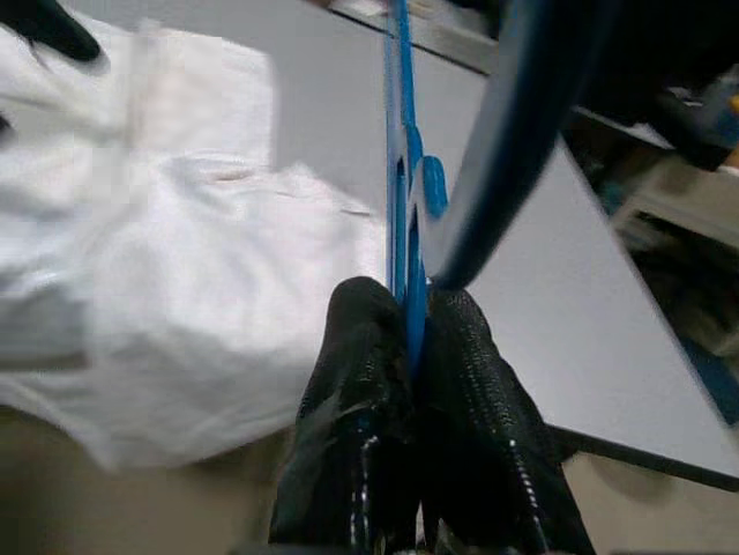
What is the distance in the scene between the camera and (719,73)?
0.893 metres

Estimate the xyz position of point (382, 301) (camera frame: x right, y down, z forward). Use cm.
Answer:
(0.2, 0.5, 7.9)

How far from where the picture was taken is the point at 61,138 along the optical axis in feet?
0.874

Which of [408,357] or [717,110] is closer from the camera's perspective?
[408,357]

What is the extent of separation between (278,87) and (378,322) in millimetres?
401

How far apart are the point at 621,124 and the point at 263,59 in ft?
2.365

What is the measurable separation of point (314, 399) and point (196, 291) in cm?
19.1

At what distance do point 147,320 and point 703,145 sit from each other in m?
0.962

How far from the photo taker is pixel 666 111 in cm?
89.0

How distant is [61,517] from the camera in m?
0.809

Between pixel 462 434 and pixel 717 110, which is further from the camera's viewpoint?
pixel 717 110

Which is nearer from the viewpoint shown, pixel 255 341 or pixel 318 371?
pixel 318 371

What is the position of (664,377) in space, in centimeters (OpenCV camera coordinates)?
(22.2, 7.8, 34.9)

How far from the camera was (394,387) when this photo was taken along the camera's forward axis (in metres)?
0.061

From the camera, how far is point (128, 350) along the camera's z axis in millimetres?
223

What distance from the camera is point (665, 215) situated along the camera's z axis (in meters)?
0.950

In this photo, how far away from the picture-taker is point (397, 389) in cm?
6.2
